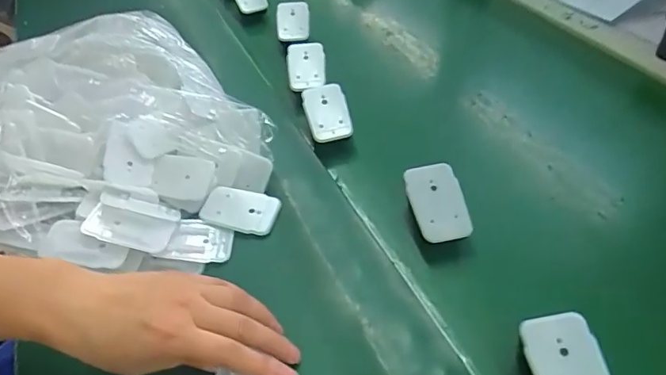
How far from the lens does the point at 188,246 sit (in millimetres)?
417

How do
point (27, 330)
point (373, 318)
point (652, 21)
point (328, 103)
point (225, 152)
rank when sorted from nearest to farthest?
point (27, 330) → point (373, 318) → point (225, 152) → point (328, 103) → point (652, 21)

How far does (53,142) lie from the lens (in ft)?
1.495

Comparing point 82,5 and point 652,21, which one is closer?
point 652,21

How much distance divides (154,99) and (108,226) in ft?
0.431

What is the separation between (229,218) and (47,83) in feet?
0.827

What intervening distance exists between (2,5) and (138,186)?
1.119m

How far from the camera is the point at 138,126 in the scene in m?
0.450

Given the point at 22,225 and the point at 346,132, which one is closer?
the point at 22,225

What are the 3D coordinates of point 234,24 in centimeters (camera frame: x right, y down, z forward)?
(-15.3, -25.2, 73.6)

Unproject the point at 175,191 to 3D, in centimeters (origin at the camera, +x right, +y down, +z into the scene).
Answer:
(-14.9, 0.4, 45.1)

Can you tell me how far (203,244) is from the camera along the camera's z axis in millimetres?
424

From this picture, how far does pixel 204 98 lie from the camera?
470 mm

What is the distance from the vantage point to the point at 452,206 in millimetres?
405

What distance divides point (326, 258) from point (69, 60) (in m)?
0.352

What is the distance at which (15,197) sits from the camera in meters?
0.410

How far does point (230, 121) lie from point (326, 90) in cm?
11.1

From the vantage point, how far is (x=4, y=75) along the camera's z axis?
1.661 feet

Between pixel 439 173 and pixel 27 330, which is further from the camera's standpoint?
pixel 439 173

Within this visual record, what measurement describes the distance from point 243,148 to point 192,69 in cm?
11.0

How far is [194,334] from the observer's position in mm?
300

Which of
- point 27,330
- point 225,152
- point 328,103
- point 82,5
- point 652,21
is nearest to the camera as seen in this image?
point 27,330

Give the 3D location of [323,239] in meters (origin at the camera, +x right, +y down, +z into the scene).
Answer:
(-0.009, 0.047, 0.433)
